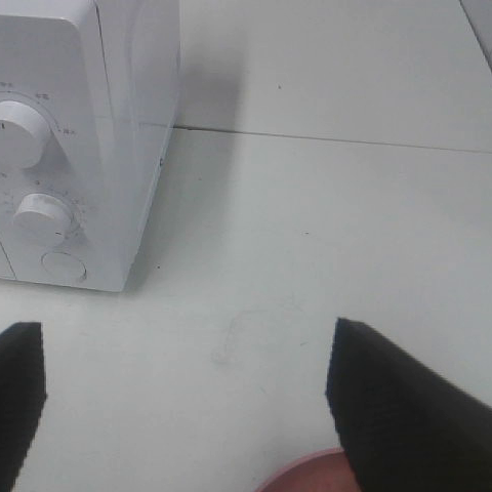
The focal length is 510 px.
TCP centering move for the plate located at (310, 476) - right by 3.2 inches, then down by 7.6 inches
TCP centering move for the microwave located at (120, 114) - left by 1.5 inches, then up by 0.8 inches
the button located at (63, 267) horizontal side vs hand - left
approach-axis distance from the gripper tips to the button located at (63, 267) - 10.6 inches
